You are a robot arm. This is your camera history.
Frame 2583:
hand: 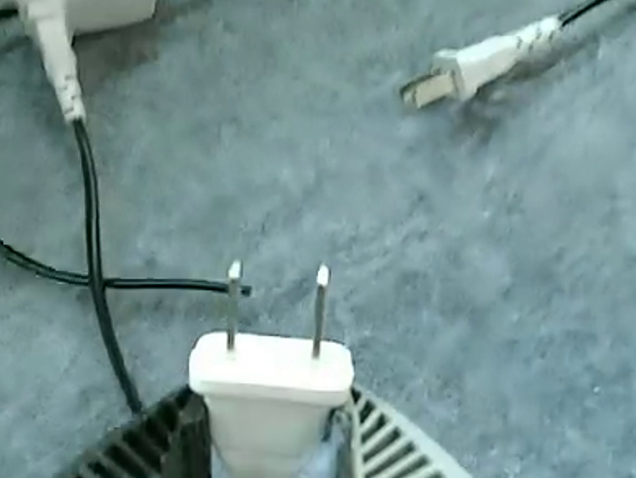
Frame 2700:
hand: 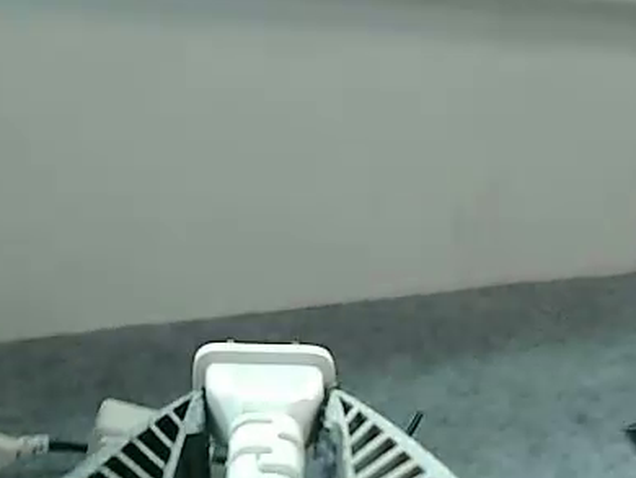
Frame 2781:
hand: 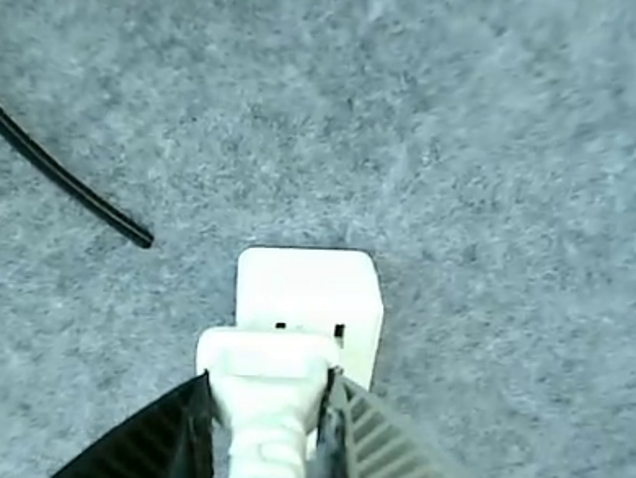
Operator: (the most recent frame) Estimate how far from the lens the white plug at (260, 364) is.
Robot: 0.138 meters
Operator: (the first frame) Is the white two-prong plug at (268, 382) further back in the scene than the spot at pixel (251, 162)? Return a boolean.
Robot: false
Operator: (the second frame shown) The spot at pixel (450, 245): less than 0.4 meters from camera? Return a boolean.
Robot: false
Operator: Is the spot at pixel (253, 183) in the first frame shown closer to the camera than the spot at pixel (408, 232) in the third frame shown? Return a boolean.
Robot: false
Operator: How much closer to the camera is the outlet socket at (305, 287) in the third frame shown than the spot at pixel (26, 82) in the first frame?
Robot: 0.140 meters
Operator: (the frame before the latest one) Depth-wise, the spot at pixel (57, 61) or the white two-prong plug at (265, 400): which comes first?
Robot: the white two-prong plug at (265, 400)
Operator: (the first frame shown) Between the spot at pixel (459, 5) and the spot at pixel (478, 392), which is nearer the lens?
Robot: the spot at pixel (478, 392)
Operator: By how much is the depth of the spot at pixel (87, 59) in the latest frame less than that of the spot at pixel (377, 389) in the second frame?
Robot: 0.308 meters
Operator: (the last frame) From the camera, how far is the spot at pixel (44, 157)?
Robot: 0.147 meters
